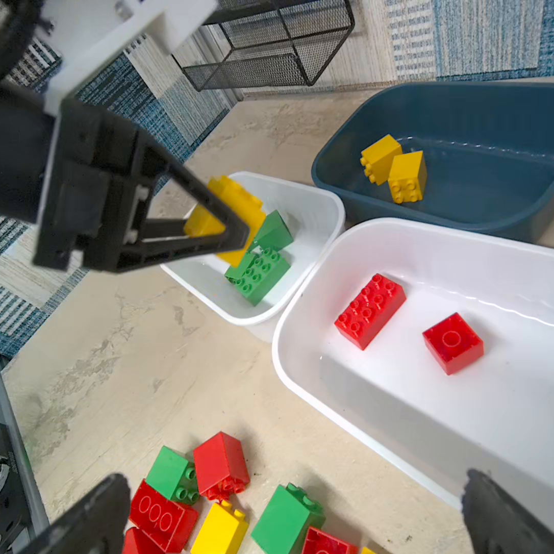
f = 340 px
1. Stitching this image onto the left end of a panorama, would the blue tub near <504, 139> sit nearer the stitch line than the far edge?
yes
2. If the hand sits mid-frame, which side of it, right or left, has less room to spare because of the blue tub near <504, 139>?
right
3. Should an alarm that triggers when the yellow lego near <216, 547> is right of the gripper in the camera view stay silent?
yes
